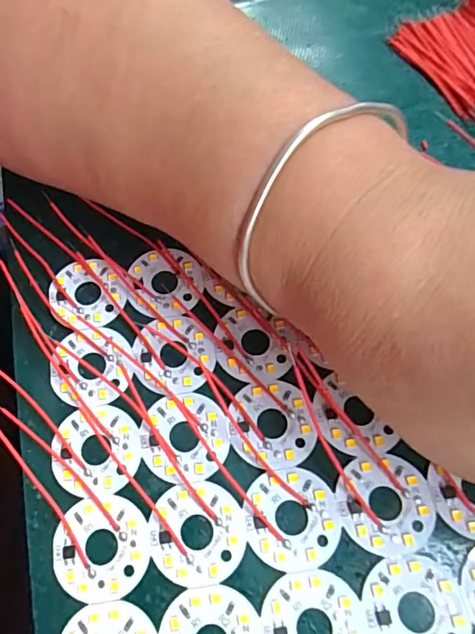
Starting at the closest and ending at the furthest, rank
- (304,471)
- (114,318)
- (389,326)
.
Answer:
(389,326)
(304,471)
(114,318)

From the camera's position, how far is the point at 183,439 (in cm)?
16.9

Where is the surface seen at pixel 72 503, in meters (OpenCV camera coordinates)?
(-0.056, 0.063, 0.157)

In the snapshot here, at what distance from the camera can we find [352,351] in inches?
5.10

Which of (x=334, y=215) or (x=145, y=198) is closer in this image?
(x=334, y=215)

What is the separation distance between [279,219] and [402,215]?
31 mm

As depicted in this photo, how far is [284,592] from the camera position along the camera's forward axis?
149mm

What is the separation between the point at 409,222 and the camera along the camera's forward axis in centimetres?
12.7

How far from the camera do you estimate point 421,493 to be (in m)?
0.164

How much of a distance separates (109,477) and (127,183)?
3.90 inches

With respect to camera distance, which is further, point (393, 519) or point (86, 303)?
point (86, 303)

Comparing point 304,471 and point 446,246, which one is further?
point 304,471

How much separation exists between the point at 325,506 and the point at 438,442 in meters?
0.051

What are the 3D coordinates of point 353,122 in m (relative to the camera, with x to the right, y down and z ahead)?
(0.032, -0.055, 0.141)

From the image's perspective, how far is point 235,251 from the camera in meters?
0.147

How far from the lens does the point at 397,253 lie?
0.406 feet

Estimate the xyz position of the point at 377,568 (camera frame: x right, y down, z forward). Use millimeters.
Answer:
(42, 78, 153)

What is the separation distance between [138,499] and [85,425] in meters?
0.032

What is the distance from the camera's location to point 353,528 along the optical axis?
0.158m

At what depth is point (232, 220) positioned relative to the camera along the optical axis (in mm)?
140

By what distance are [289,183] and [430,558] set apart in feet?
0.401

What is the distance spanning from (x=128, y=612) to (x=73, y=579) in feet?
0.066

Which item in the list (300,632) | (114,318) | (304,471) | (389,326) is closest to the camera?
(389,326)
